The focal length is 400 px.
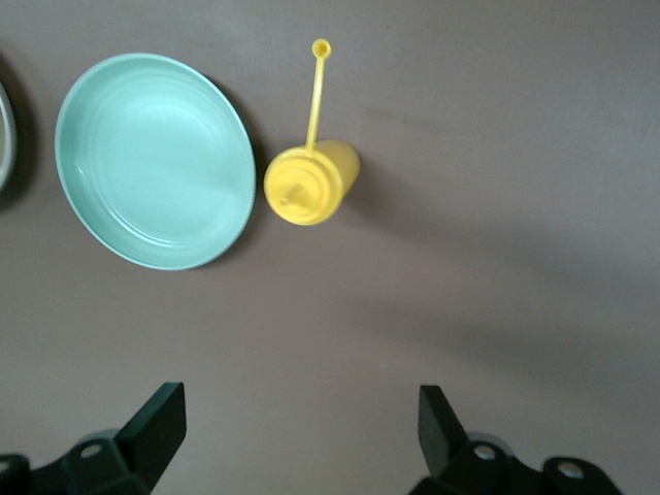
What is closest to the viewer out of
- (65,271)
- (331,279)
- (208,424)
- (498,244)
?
(498,244)

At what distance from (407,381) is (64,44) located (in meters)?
0.478

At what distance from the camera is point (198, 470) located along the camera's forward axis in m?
0.508

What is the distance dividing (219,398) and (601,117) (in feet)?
1.577

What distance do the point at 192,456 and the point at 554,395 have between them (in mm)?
432

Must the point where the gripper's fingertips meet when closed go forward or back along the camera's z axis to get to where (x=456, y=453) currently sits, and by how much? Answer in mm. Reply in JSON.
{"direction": "back", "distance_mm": 54}

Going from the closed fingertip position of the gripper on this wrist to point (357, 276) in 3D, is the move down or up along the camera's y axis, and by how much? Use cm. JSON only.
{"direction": "up", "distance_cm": 3.2}

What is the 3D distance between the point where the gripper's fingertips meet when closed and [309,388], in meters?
0.300

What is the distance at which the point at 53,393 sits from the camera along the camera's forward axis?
50.5 cm

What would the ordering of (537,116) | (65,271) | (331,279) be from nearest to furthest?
(537,116), (331,279), (65,271)

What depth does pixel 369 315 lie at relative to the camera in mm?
411

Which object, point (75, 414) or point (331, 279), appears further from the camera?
point (75, 414)

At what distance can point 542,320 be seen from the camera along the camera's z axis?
0.387 m

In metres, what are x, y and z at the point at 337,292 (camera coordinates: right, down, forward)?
(0.005, 0.044, 0.408)

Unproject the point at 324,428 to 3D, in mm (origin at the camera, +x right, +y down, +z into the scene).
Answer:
(-10, 208, 461)

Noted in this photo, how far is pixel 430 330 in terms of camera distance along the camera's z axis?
40.6 cm

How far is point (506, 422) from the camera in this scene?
42.5cm

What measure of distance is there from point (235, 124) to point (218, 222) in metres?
0.097

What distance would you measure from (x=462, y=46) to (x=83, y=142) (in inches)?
14.28

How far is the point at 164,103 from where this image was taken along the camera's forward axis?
0.372 m

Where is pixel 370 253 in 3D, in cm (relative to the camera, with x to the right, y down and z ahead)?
(3.7, 0.4, 39.1)

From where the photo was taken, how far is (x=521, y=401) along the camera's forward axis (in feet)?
1.363

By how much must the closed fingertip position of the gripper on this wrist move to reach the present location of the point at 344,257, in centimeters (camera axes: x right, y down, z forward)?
(2.3, -5.2, 23.3)

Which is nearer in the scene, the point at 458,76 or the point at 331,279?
the point at 458,76

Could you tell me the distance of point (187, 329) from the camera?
1.472 feet

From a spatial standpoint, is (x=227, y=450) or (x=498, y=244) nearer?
(x=498, y=244)

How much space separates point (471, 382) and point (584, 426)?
126 mm
